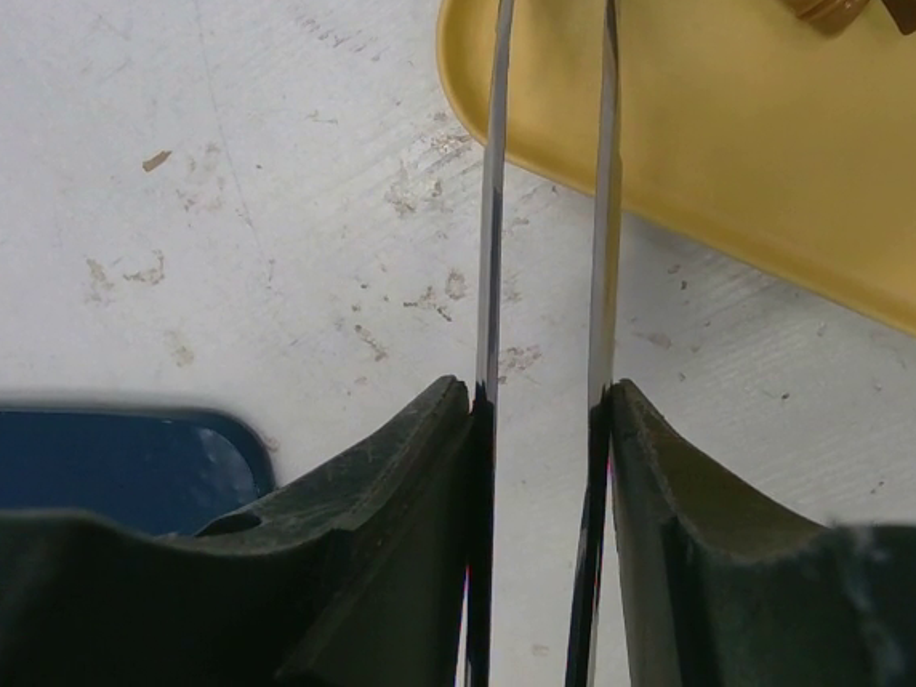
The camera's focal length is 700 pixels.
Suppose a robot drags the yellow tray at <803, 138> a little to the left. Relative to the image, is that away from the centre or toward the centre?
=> Toward the centre
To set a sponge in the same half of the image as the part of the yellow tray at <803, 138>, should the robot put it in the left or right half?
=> Right
